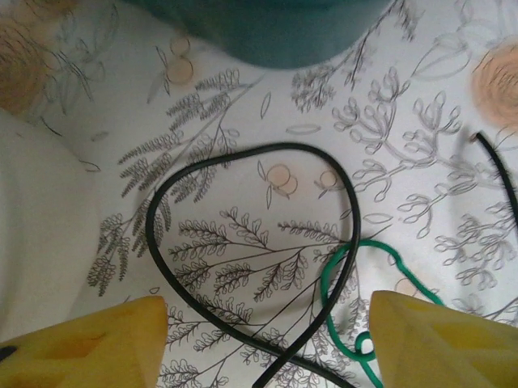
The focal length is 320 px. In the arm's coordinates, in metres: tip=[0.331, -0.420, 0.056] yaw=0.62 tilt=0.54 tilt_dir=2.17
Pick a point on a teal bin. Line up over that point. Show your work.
Teal bin: pixel (281, 34)
Where the gripper would land: (266, 287)
Offset right in the picture ≈ 0.006 m
Offset up in the picture ≈ 0.078 m
Picture right, in the arm's axes = (cos(yaw), sin(yaw)) = (cos(0.62), sin(0.62)) = (0.814, 0.581)
Picture up, in the arm's axes = (-sin(yaw), cos(yaw)) = (-0.581, 0.814)
Move = offset right × picture right + offset up × picture up = 0.006 × (0.814, 0.581) + 0.078 × (-0.581, 0.814) = (-0.040, 0.067) m
Goal = tip + move = (0.331, -0.420) + (-0.040, 0.067) = (0.291, -0.353) m
Length of the move = √((-0.040)² + 0.067²) = 0.078 m
Already lined up (within 0.02 m)? 0.078 ≥ 0.02, so no
